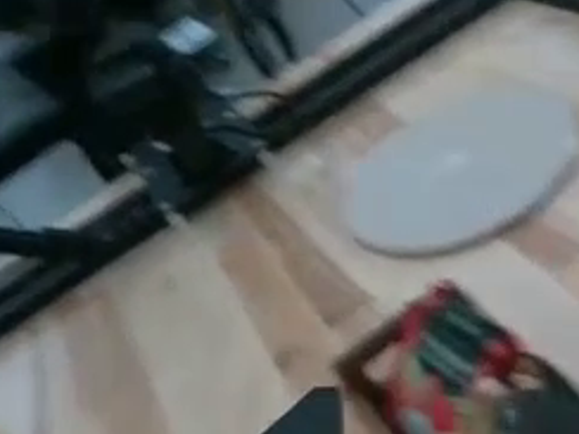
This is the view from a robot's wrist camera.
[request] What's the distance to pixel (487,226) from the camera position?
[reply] roughly 52.1 cm
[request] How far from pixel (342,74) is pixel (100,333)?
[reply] roughly 36.1 cm
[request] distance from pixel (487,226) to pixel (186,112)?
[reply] roughly 34.5 cm
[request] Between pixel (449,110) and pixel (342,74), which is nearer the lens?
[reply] pixel (449,110)
